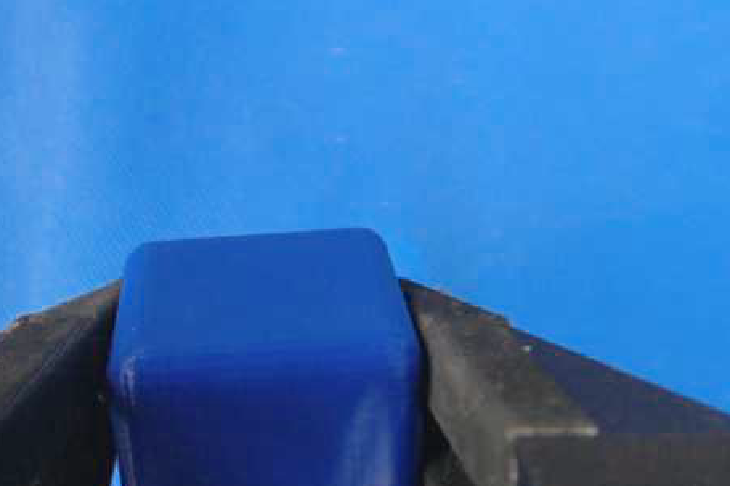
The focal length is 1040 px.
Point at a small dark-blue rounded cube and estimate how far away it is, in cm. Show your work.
Pixel: (268, 416)
Endpoints: (113, 422), (422, 403)
Apparent size = sqrt((422 - 113)^2 + (422 - 403)^2) = 310 px
True size: about 3.5 cm
Depth = focal length * true size / apparent size = 1040 * 3.5 / 310 = 11.7 cm
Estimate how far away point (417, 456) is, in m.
0.13
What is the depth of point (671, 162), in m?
0.25
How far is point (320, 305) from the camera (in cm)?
12.3
